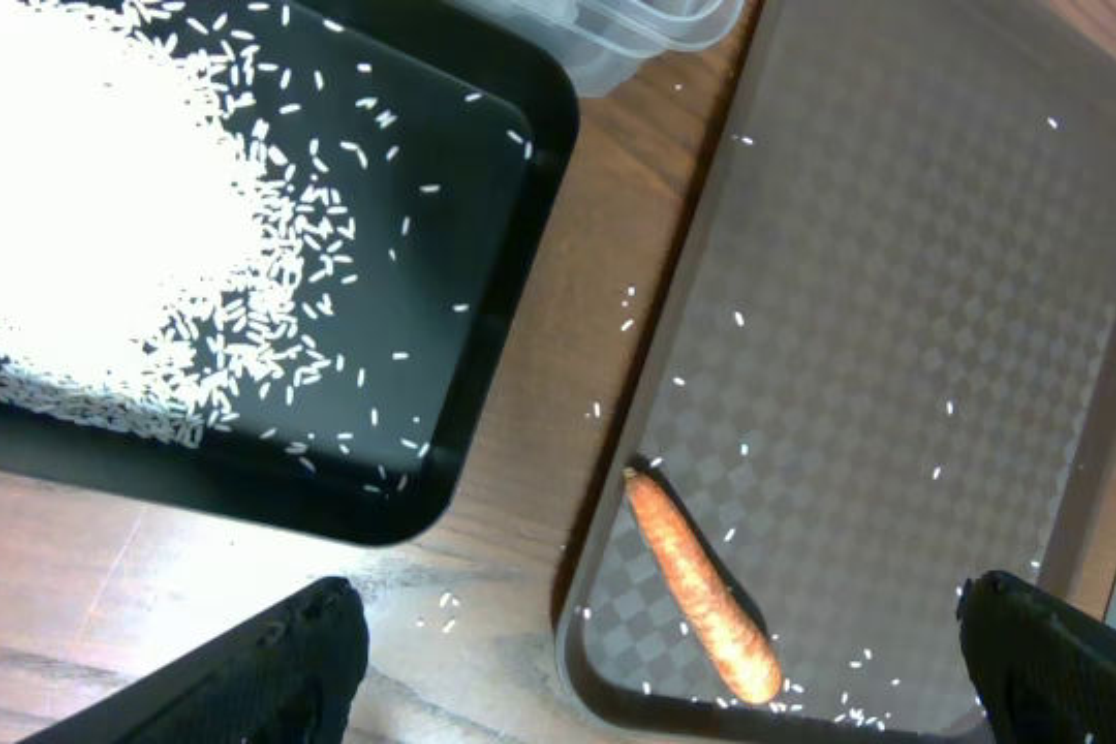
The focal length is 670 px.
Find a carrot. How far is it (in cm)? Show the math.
Location: (728, 633)
Opposite edges: (632, 470), (768, 699)
Apparent size = √((768 - 632)² + (699 - 470)²) = 266 px
True size ≈ 12.6 cm
Depth = focal length · true size / apparent size = 670 · 12.6 / 266 = 31.7 cm
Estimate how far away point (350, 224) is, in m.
0.254
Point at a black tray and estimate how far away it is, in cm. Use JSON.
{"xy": [443, 54], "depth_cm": 25.4}
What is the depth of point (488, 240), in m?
0.273
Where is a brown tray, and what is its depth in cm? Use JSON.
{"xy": [935, 230], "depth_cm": 35.2}
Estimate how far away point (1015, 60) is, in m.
0.364
